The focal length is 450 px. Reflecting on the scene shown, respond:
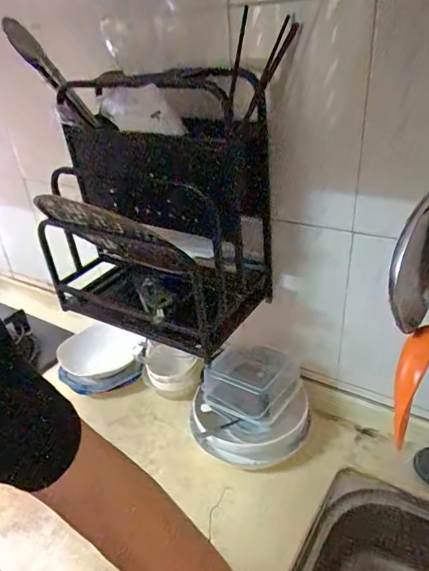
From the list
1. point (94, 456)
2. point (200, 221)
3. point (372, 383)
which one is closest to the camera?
point (94, 456)

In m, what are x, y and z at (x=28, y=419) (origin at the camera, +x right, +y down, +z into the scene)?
(-0.142, 0.103, 0.335)

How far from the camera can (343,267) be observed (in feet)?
2.439

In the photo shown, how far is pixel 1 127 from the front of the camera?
3.503ft

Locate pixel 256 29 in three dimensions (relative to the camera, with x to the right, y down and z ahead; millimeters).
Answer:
(59, -362, 659)

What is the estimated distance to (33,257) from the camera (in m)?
1.235

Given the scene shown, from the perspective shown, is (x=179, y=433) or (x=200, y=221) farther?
(x=179, y=433)

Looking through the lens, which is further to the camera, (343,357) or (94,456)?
(343,357)

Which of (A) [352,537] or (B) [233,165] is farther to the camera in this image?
(A) [352,537]

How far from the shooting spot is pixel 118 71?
2.284 ft

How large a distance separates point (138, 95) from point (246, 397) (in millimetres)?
500

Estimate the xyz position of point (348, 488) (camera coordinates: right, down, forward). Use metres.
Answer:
(0.229, 0.348, 0.747)

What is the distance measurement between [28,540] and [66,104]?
702mm

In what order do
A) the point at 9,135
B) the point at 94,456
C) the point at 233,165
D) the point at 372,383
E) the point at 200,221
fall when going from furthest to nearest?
the point at 9,135 > the point at 372,383 > the point at 200,221 > the point at 233,165 > the point at 94,456

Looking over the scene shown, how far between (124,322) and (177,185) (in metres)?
0.243

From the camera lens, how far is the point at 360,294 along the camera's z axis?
75.1 centimetres

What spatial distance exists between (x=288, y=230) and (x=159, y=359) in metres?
0.358

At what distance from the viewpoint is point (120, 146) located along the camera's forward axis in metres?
0.738

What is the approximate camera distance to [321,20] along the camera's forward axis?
61.2cm

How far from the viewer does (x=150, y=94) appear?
641mm

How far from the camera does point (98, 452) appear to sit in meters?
0.361

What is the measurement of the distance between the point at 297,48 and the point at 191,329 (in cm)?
45.6

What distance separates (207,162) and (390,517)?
647 millimetres
